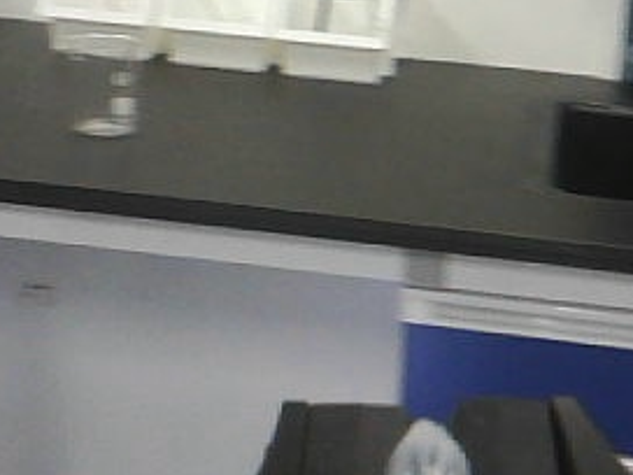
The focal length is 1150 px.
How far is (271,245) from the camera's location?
1.061 meters

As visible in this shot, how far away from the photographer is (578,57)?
1661mm

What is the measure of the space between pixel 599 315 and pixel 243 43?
2.388 feet

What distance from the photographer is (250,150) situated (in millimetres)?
1219

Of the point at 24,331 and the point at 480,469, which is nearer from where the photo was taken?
the point at 480,469

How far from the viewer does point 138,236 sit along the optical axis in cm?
108.8

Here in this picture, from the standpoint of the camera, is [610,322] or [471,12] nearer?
[610,322]

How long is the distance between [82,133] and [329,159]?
268mm

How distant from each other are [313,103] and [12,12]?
654 mm

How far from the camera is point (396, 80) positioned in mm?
1557

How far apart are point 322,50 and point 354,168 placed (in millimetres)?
404

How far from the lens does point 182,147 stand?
1218mm

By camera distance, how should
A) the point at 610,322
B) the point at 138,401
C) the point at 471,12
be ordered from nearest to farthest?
the point at 610,322
the point at 138,401
the point at 471,12

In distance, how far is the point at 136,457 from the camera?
5.256ft

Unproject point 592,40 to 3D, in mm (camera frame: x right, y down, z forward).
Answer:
(405, -290, 1648)

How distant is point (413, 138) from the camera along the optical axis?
1.286 metres

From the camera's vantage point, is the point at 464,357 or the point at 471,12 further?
the point at 471,12

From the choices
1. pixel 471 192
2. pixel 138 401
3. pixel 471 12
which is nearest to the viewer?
pixel 471 192

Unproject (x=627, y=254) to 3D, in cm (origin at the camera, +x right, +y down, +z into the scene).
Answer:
(26.9, 1.6, 97.8)

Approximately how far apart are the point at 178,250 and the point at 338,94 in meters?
0.461

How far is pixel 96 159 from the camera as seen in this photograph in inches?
45.79

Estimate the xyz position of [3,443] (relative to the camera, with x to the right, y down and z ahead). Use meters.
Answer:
(-0.425, 0.281, 1.645)

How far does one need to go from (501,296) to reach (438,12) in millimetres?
765
